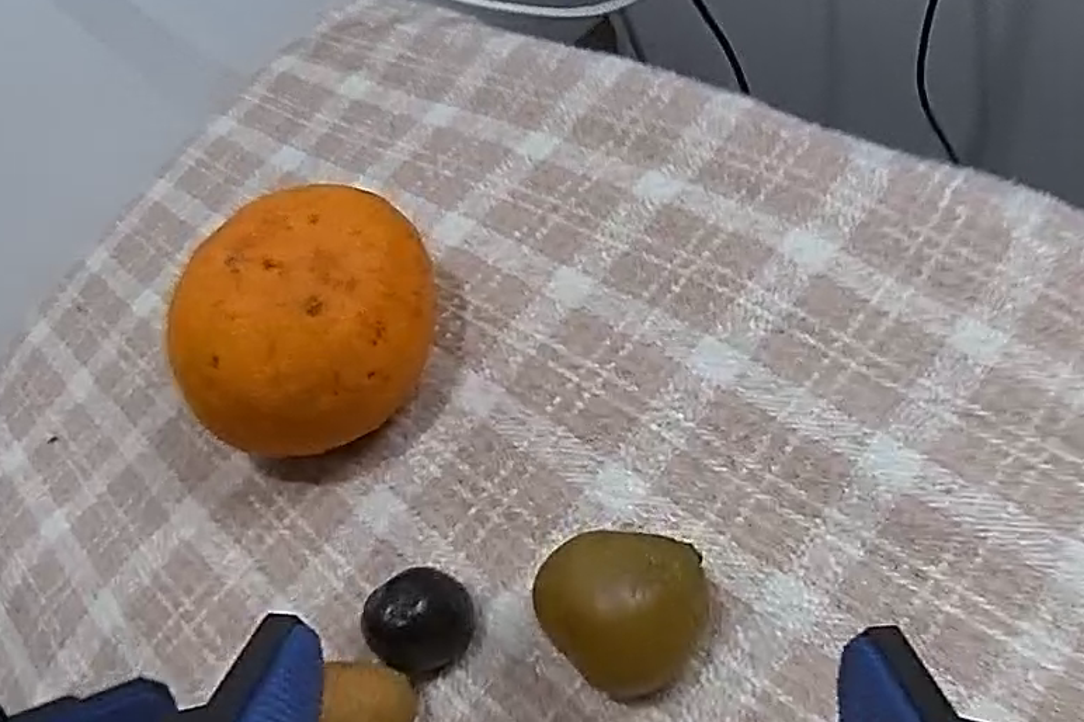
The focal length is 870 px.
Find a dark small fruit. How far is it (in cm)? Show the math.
Location: (421, 622)
Edge pixels: (391, 579), (449, 666)
Span in pixels = sqrt((449 - 391)^2 + (666 - 579)^2) = 105 px
Actual span ≈ 2.3 cm
Depth = focal length * actual span / span in pixels = 870 * 2.3 / 105 = 19.1 cm
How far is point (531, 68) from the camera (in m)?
0.281
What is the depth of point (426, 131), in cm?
28.7
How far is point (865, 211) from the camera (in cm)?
21.1
